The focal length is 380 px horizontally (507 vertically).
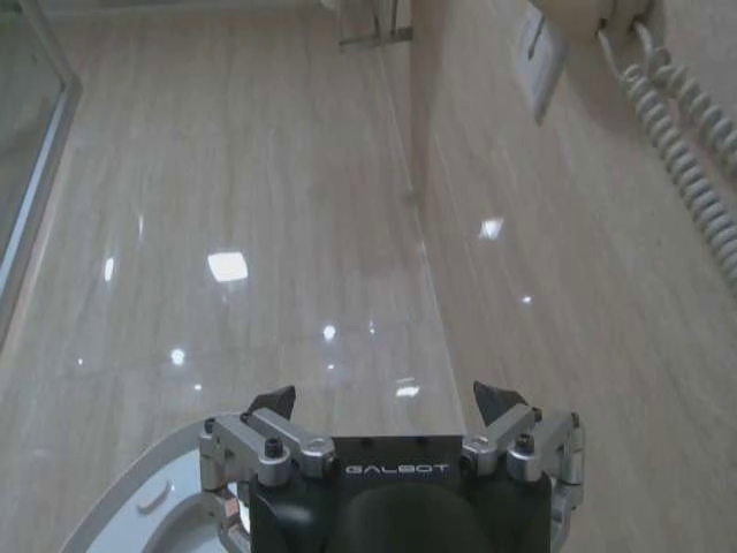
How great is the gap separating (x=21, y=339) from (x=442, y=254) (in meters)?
0.994

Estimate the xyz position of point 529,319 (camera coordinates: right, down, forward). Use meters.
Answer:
(0.221, 0.036, 0.530)

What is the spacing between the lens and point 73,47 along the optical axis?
123.0cm

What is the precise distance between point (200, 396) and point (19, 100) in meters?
0.885

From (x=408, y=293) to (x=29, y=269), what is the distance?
0.949 meters

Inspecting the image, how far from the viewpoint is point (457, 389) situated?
2.829ft

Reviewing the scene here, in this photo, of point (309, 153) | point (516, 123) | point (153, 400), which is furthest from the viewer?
point (309, 153)

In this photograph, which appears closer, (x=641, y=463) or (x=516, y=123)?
(x=641, y=463)

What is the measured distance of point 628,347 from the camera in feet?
1.166

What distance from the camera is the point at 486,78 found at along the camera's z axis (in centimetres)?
58.5

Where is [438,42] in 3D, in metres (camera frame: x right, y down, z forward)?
(0.132, -0.382, 0.769)

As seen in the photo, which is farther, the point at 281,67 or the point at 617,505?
the point at 281,67

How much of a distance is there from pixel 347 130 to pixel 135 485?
0.896 meters

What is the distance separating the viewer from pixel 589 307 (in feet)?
1.334

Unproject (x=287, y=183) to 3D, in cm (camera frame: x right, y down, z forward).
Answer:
(-25.1, -22.1, 106.5)

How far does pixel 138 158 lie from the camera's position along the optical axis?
3.489ft

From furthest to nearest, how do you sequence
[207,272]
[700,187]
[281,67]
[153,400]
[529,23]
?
[281,67], [207,272], [153,400], [529,23], [700,187]

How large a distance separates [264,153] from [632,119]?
97.2cm

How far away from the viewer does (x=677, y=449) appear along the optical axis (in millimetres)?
313

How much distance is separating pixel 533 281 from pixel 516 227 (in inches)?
2.69

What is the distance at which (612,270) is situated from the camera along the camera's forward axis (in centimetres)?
36.8

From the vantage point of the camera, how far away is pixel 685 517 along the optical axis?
1.021ft

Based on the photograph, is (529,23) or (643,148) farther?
(529,23)
